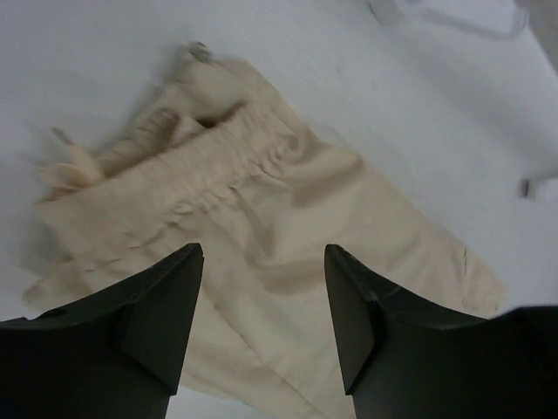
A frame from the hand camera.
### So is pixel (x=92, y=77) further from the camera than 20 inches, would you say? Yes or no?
no

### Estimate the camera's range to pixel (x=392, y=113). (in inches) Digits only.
13.1

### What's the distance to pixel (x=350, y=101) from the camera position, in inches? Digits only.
12.1

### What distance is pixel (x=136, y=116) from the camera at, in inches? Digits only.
9.0

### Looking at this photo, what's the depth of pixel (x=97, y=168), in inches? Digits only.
8.8

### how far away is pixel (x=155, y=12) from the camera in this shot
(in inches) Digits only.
8.7

